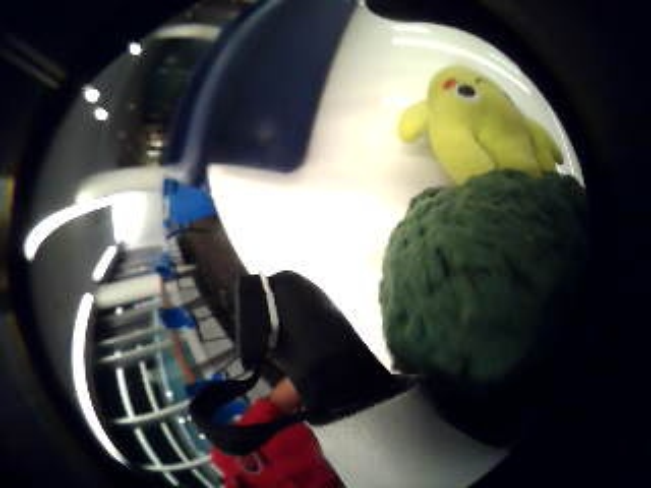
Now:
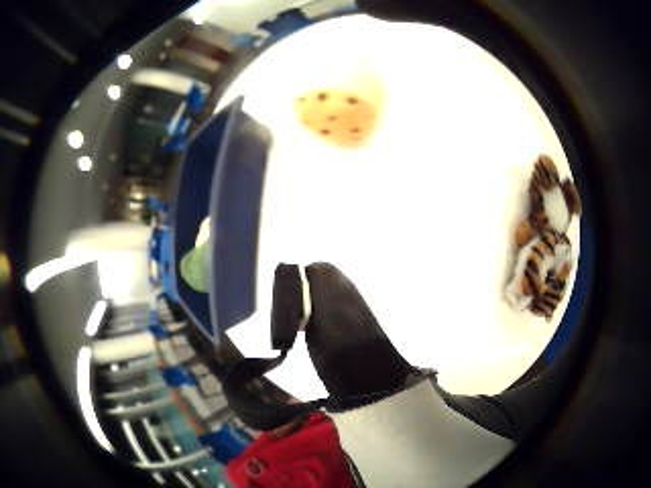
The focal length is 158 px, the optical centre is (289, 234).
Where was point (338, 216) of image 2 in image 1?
out of view
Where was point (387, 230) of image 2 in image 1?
out of view
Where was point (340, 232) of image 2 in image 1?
out of view
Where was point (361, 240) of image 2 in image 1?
out of view
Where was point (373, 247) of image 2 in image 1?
out of view
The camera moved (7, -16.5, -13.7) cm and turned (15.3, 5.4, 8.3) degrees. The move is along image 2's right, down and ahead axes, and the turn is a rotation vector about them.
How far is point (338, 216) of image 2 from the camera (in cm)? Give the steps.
In image 1: out of view, so can't triangulate
Depth ≈ 20.7 cm
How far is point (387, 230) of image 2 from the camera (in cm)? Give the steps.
In image 1: out of view, so can't triangulate
Depth ≈ 17.0 cm
